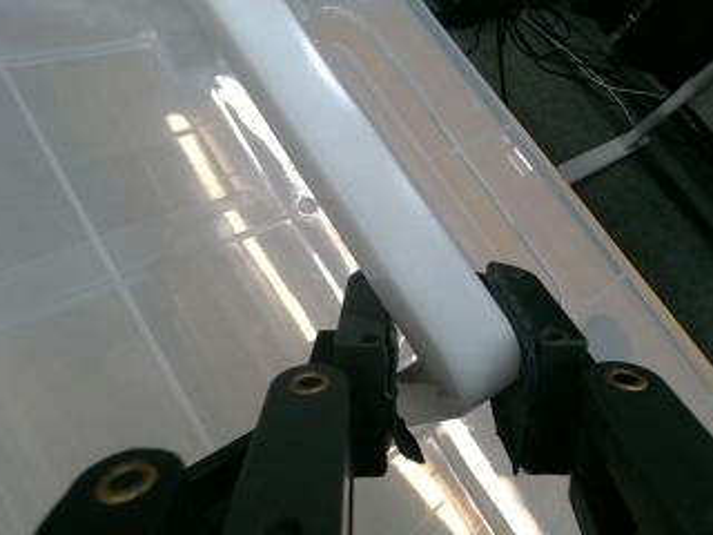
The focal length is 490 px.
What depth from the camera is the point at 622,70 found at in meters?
1.76

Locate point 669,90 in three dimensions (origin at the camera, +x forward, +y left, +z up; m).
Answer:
(1.740, -1.196, 0.678)

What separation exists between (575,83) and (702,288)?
80.9 cm

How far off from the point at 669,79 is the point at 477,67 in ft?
2.69

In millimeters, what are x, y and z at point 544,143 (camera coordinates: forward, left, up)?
(1465, -589, 387)

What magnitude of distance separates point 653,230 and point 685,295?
0.723ft

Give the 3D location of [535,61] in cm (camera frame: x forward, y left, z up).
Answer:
(162.1, -62.1, 71.4)

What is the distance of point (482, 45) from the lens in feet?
5.13

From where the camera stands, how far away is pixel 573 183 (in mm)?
1425

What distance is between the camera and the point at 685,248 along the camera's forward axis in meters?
1.46

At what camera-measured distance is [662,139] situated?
5.441ft

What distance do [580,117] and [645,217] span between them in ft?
1.31

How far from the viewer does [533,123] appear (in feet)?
4.88

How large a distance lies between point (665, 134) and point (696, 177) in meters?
0.19

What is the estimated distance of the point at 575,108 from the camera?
1583 millimetres

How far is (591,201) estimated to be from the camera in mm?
1419

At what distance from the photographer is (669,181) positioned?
1.57 metres
